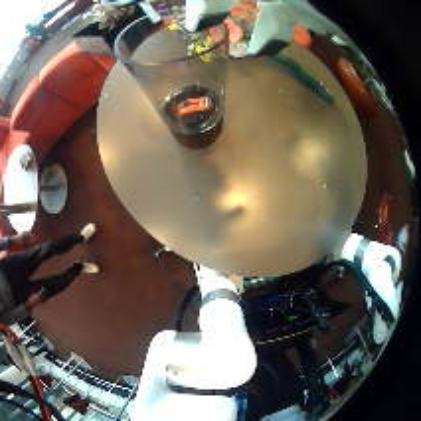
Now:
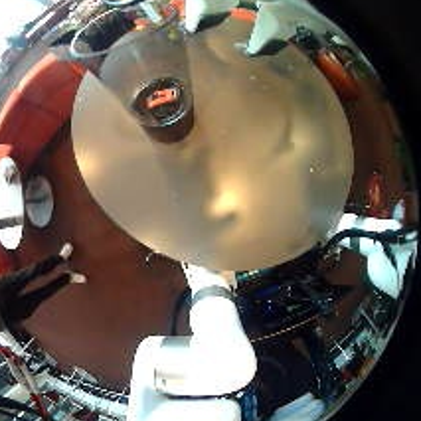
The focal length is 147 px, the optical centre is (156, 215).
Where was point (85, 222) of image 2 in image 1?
[99, 213]
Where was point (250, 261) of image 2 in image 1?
[259, 268]
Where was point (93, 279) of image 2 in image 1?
[104, 271]
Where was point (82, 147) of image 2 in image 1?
[104, 142]
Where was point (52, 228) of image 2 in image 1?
[65, 216]
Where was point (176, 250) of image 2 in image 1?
[190, 250]
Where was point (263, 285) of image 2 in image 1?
[268, 293]
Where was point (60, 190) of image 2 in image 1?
[75, 180]
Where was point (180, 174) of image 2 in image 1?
[201, 178]
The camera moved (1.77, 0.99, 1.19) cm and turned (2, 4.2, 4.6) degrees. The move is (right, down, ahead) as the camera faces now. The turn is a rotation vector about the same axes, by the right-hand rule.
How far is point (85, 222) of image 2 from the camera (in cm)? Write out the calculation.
In image 1: (99, 213)
Lens distortion: small
With the camera's turn undone = (99, 213) rotated by (-2, -4.2, -4.6) degrees = (86, 223)
Shift in x = 86 - 85 = 1 px, too small to triangulate
Depth ≈ 133.2 cm
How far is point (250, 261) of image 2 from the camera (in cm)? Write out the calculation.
In image 1: (259, 268)
Lens distortion: too large to triangulate
Depth ≈ 30.0 cm
